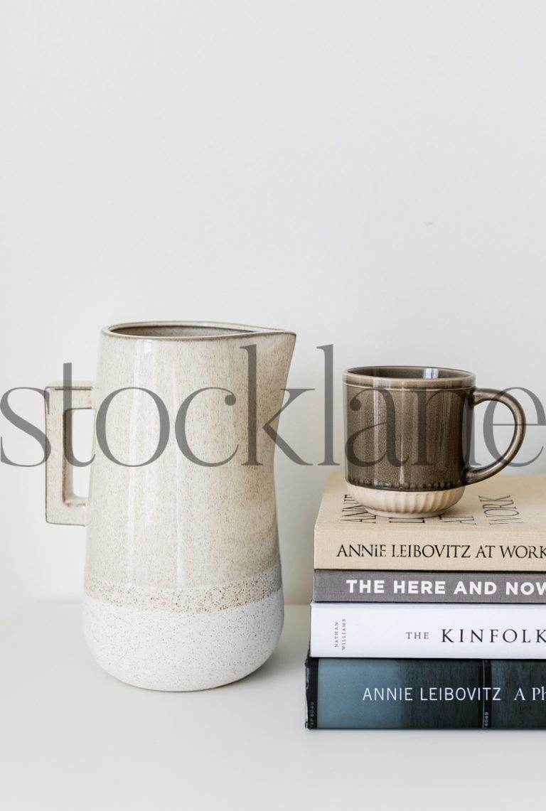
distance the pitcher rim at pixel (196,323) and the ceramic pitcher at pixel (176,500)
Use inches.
The distance is about 5.3 in.
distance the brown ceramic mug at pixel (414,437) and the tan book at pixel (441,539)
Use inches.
The distance is about 2.5 in.
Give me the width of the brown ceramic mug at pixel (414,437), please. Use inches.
4.4 in or so.
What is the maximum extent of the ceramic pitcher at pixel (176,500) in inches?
It's about 8.9 in long.
